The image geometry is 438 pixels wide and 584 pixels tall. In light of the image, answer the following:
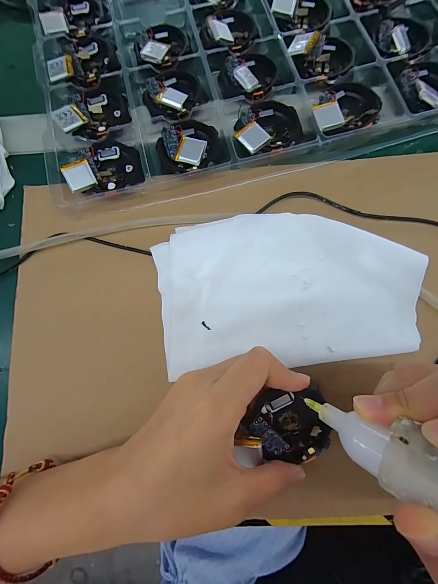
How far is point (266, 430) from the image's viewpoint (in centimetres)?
16.1

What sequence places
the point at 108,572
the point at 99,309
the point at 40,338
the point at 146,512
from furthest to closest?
the point at 108,572 > the point at 99,309 > the point at 40,338 > the point at 146,512

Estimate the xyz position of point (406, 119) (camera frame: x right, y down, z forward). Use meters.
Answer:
(0.149, -0.137, 0.208)

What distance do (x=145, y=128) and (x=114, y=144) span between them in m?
0.033

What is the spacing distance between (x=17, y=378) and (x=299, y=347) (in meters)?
0.222

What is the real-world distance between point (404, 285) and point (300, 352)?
0.088m

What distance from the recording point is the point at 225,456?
13.4cm

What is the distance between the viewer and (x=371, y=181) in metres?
0.214

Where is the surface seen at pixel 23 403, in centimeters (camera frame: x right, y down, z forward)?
(-15.8, 9.0, 21.1)

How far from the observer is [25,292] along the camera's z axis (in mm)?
216

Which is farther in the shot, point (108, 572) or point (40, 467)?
point (108, 572)

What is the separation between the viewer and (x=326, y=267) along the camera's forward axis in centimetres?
19.9

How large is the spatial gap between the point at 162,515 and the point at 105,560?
41.24 inches

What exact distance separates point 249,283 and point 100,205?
0.466ft

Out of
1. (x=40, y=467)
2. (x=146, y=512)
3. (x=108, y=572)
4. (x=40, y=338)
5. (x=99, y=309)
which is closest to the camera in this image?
(x=146, y=512)

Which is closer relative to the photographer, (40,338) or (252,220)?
(252,220)

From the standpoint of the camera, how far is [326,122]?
8.38 inches

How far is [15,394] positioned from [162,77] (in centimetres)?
29.7

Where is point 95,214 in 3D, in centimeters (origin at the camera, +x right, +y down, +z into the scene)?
(-10.4, -6.6, 22.0)

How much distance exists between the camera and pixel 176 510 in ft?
0.404

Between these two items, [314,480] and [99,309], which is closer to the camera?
[314,480]

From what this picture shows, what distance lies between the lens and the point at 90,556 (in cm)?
79.8

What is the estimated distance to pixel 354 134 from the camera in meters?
0.212
